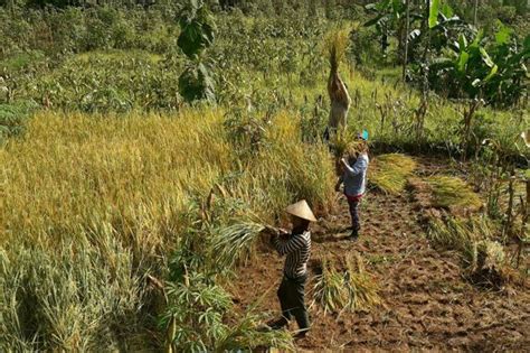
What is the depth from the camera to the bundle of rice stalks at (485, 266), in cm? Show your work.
Edges: (488, 239), (488, 285)
Actual size across the view ≈ 33.4 cm
Size in pixels = 285 − 239 = 46 px
Focal length ≈ 550 px
Distance = focal length × actual size / size in pixels = 550 × 33.4 / 46 = 399.3 cm
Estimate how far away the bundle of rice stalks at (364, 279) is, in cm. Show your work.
Edges: (356, 252), (361, 311)
Actual size across the view ≈ 39.4 cm
Size in pixels = √((361 − 356)² + (311 − 252)²) = 59 px
Distance = focal length × actual size / size in pixels = 550 × 39.4 / 59 = 367.3 cm
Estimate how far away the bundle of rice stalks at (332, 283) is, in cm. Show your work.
Edges: (325, 259), (325, 313)
Actual size across the view ≈ 36.2 cm
Size in pixels = 313 − 259 = 54 px
Distance = focal length × actual size / size in pixels = 550 × 36.2 / 54 = 368.7 cm
